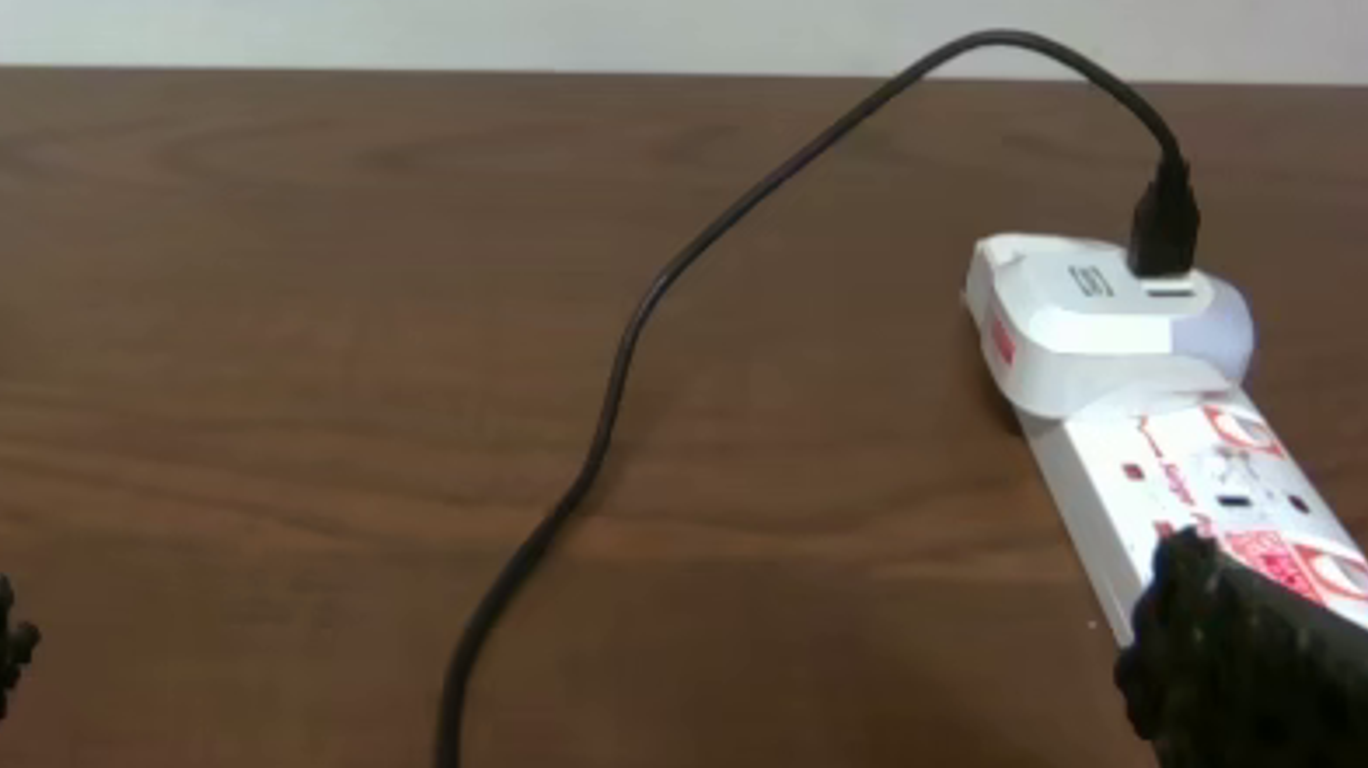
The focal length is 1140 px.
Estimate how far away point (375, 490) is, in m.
0.34
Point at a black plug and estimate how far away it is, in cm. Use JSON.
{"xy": [1163, 232], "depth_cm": 32.6}
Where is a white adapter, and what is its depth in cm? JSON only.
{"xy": [1118, 354], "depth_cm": 32.0}
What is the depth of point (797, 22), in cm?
60.1
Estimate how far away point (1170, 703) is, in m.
0.09
